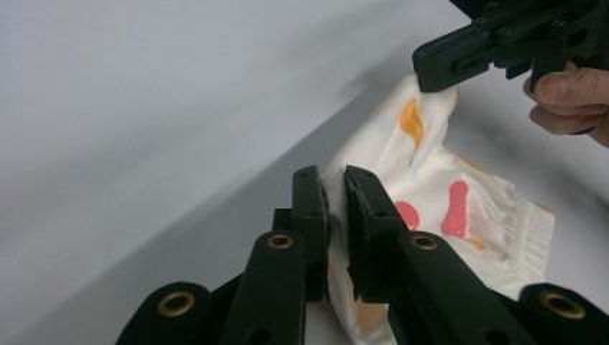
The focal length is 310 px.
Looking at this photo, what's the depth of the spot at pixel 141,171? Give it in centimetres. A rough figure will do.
13cm.
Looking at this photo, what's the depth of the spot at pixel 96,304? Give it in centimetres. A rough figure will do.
10cm.
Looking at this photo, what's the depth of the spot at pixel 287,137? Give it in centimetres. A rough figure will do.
18cm.
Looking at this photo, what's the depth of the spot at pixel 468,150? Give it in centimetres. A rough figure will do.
24cm.
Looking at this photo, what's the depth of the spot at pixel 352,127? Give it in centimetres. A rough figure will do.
20cm.
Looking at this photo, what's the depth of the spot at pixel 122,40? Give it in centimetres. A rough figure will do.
17cm.
